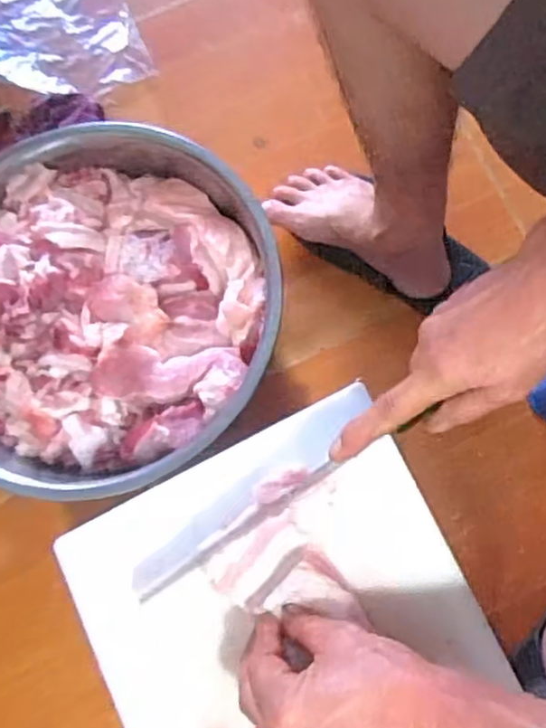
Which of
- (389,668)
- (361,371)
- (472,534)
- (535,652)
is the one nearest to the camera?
(389,668)

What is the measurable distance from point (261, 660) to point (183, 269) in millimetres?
417

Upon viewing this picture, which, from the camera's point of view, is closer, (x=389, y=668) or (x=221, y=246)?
(x=389, y=668)

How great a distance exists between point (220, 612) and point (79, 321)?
1.119ft

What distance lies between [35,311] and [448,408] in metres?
0.450

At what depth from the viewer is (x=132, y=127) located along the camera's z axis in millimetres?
729

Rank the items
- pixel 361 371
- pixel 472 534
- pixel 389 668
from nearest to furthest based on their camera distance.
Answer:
pixel 389 668
pixel 472 534
pixel 361 371

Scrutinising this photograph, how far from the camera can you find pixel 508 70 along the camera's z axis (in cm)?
38.8

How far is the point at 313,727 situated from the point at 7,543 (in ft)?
1.658

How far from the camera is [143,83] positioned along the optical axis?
879 mm

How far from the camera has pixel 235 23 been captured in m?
0.873

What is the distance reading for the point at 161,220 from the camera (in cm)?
75.1

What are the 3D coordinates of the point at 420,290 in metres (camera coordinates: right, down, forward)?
(0.163, -0.081, 0.732)

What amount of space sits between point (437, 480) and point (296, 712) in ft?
1.256

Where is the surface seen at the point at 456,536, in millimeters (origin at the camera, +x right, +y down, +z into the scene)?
(199, 183, 727)

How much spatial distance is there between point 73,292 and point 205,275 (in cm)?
12.8

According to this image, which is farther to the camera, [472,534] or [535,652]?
[472,534]

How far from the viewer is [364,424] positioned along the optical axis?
426 mm

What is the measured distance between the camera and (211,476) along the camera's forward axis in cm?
52.0

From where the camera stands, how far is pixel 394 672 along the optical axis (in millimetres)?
388

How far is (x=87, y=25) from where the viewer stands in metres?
0.896

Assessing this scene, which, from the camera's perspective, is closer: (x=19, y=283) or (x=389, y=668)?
(x=389, y=668)

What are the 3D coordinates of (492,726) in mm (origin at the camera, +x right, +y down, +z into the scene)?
(111, 180, 344)
